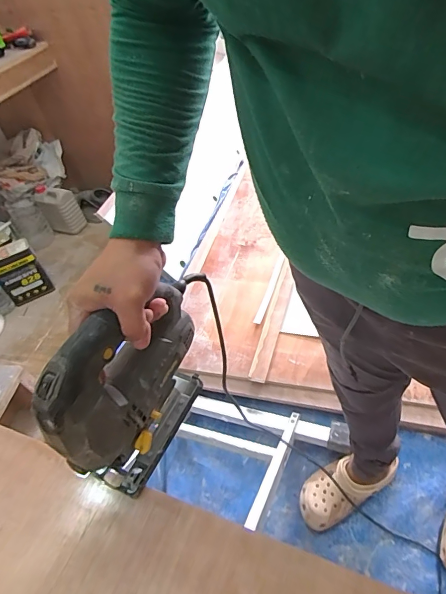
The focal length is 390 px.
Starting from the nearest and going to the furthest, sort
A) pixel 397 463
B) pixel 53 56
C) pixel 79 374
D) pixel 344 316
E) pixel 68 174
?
pixel 79 374 → pixel 344 316 → pixel 397 463 → pixel 53 56 → pixel 68 174

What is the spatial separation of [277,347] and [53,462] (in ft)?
2.922

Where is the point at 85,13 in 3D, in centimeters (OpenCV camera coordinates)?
(-57.0, -118.8, 160.2)

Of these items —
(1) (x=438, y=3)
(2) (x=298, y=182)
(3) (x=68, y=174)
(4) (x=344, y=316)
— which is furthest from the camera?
(3) (x=68, y=174)

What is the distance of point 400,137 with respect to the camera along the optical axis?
206 mm

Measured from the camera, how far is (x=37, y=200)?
203.1cm

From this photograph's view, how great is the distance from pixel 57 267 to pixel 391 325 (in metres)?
1.826

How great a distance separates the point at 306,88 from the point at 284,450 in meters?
0.954

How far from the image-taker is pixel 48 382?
36.0 centimetres

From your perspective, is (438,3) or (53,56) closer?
(438,3)

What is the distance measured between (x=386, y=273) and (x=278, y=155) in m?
0.115

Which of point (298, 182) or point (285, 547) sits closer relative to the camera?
point (298, 182)

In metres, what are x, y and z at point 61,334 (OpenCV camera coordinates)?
(-0.623, 0.137, 1.633)

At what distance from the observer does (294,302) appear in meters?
1.459

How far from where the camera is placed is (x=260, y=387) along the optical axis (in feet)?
4.195

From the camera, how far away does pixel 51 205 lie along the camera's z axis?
7.086ft

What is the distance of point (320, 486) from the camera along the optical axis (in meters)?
1.058

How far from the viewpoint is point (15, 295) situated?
1.777m

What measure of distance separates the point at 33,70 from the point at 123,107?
1713 mm

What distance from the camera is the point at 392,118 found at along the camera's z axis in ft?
0.677

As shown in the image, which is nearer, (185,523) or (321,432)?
(185,523)

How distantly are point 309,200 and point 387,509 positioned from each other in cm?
104.3

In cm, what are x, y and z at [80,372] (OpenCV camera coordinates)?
(-12.3, 6.4, 36.9)
